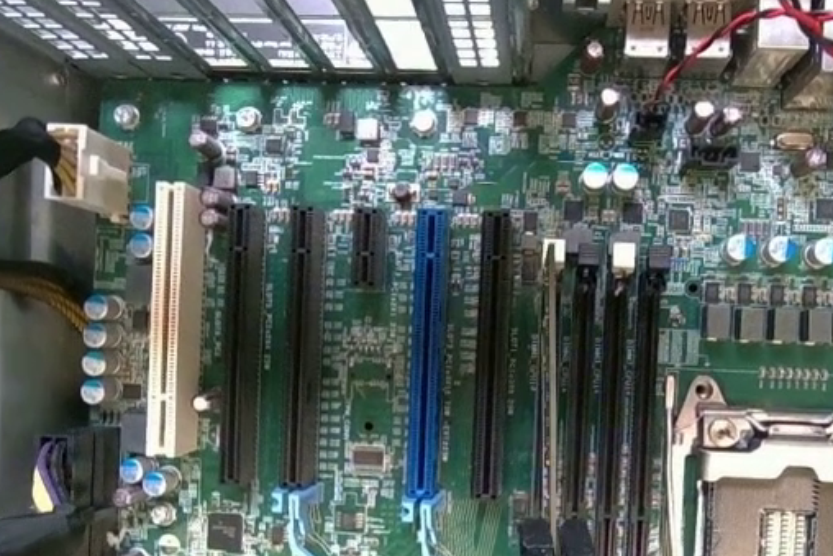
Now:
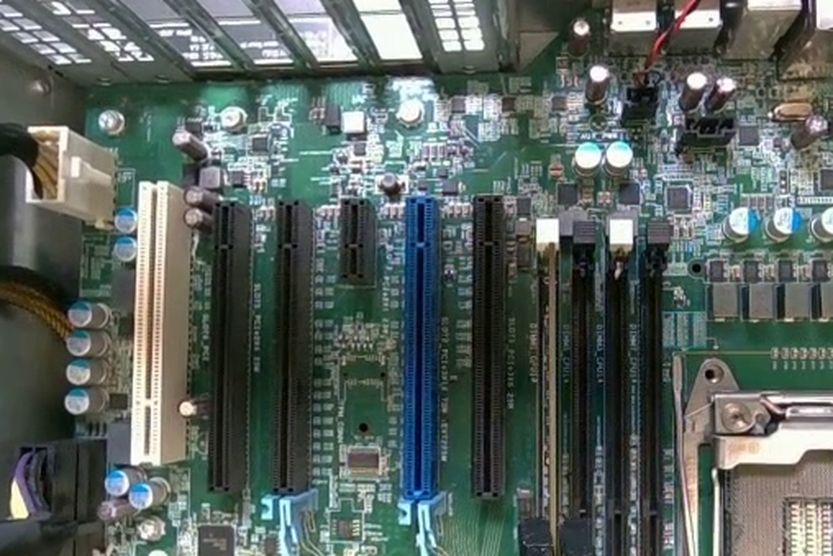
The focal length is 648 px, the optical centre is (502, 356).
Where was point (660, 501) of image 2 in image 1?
[646, 507]
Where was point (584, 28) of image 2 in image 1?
[597, 50]
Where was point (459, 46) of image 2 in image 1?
[475, 62]
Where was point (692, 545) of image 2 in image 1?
[675, 549]
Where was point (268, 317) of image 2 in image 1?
[279, 317]
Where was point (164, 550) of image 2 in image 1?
[175, 534]
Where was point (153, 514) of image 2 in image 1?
[165, 500]
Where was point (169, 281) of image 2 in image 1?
[185, 279]
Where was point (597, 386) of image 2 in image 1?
[593, 396]
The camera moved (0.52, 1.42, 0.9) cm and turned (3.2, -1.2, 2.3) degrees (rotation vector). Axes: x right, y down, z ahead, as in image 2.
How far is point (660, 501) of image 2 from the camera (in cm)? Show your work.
In image 1: (646, 507)
Lens distortion: small
With the camera's turn undone = (646, 507) rotated by (-3.2, 1.2, -2.3) degrees = (669, 540)
Parallax in y = 540 - 501 = 39 px
Pixels from centre = 540 - 356 = 184 px
Depth = (focal length × move down - pixels from centre × move ahead) / parallax = (648 × 1.42 - 184 × 0.9) / 39 = (920.16 - 165.6) / 39 = 754.56 / 39 = 19.3 cm
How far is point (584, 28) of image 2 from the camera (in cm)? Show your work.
In image 1: (597, 50)
Lens distortion: small
With the camera's turn undone = (597, 50) rotated by (-3.2, 1.2, -2.3) degrees = (597, 89)
Parallax in y = 89 - 28 = 61 px
Pixels from centre = 89 - 356 = -267 px
Depth = (focal length × move down - pixels from centre × move ahead) / parallax = (648 × 1.42 - (-267) × 0.9) / 61 = (920.16 - (-240.3)) / 61 = 1160.46 / 61 = 19.0 cm
